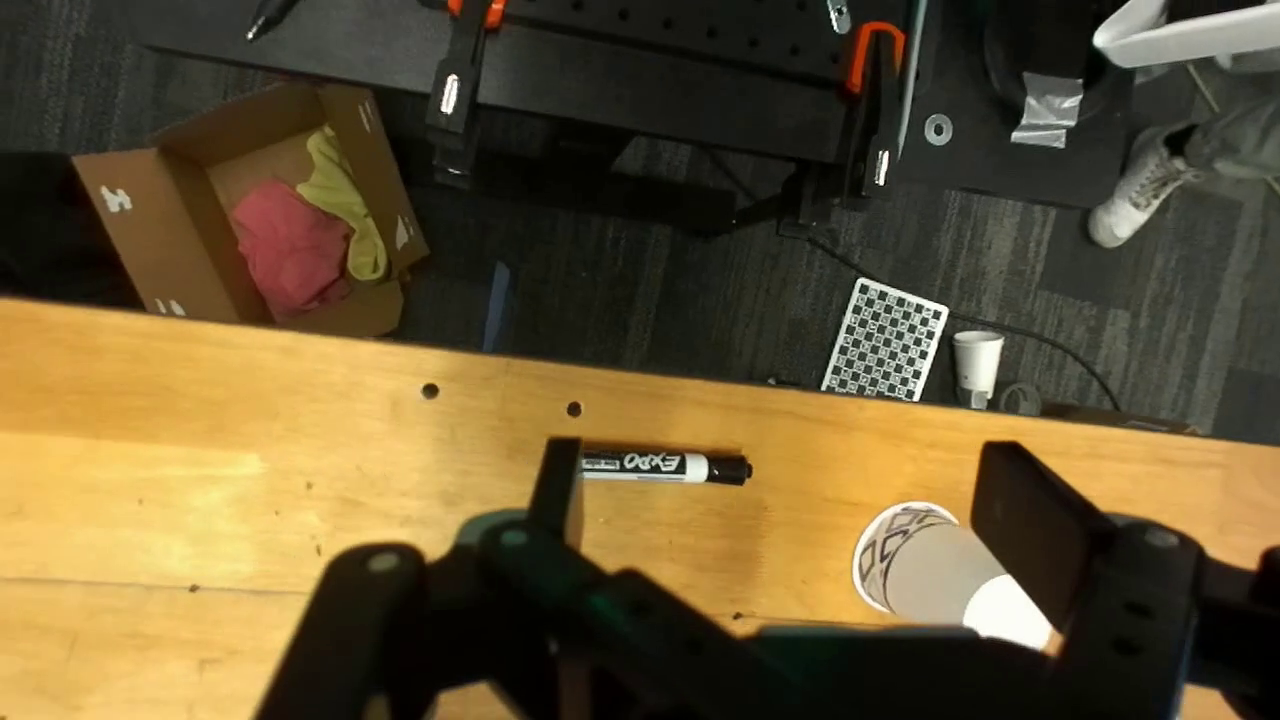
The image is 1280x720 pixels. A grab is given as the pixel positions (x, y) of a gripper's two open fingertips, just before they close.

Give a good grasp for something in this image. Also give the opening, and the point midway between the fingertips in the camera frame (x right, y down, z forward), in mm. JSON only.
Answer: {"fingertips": [[671, 496], [676, 434]], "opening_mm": 38, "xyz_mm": [19, 61, 440]}

